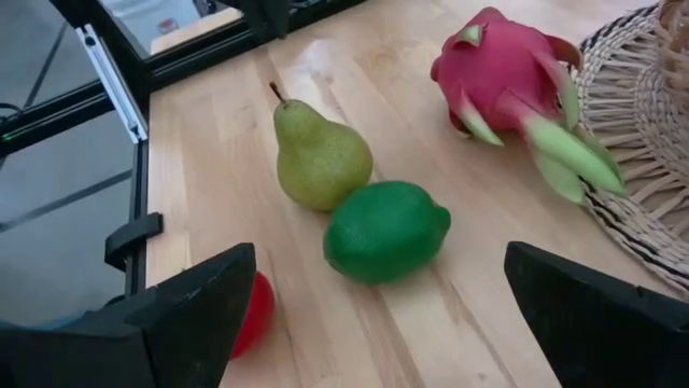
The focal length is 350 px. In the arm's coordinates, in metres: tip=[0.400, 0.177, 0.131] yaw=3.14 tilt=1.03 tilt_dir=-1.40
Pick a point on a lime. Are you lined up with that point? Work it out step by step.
Lime: pixel (384, 231)
Spot straight below the gripper: (423, 356)
Gap right in the picture ≈ -0.010 m
Gap up in the picture ≈ 0.061 m
Picture right, in the arm's axes = (cos(yaw), sin(yaw)) = (cos(3.14), sin(3.14)) = (-1.000, 0.002)
Picture up, in the arm's axes = (-sin(yaw), cos(yaw)) = (-0.002, -1.000)
Move = gap right · picture right + gap up · picture up = -0.010 · (-1.000, 0.002) + 0.061 · (-0.002, -1.000) = (0.010, -0.061) m
New position = tip + move = (0.400, 0.177) + (0.010, -0.061) = (0.410, 0.116) m
Length of the move = √(0.010² + (-0.061)²) = 0.062 m
Lined up (within 0.02 m)? 0.062 ≥ 0.02, so no
